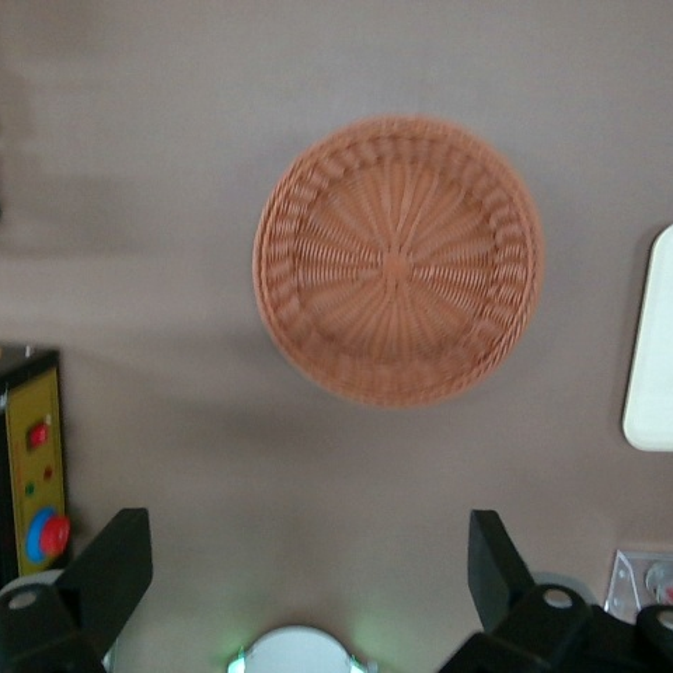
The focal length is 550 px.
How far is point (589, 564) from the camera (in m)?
0.69
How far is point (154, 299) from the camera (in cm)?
61.5
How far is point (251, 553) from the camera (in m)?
0.69
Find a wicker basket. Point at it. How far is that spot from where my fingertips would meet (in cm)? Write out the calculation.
Where the fingertips would meet: at (314, 518), depth ≈ 16.3 cm
Wicker basket: at (398, 246), depth ≈ 58.5 cm
Ahead = object depth − fingertip depth = 58.5 − 16.3 = 42.2 cm
Right of the fingertips ≈ 6.0 cm
Down from the fingertips ≈ -15.7 cm
Straight-line distance = √(ahead² + right² + down²) = √(42.2² + 6.0² + (-15.7)²) = 45.4 cm
